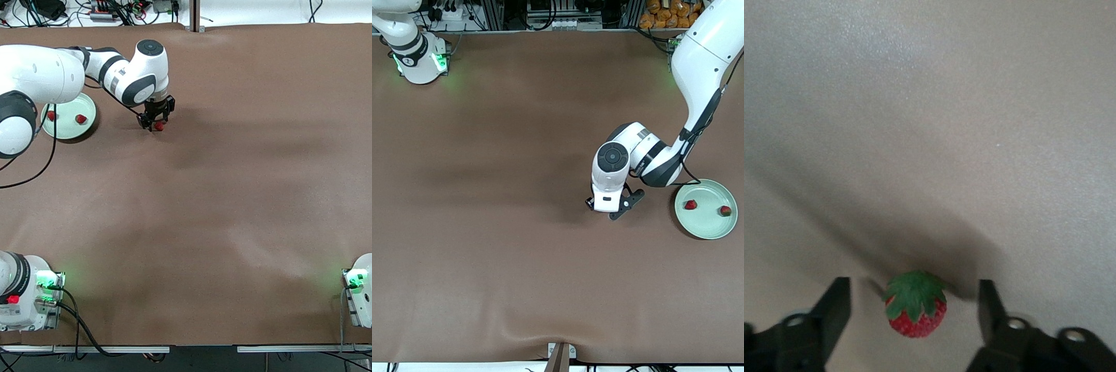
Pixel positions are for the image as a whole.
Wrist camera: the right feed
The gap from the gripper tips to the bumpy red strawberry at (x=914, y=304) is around 2 cm.
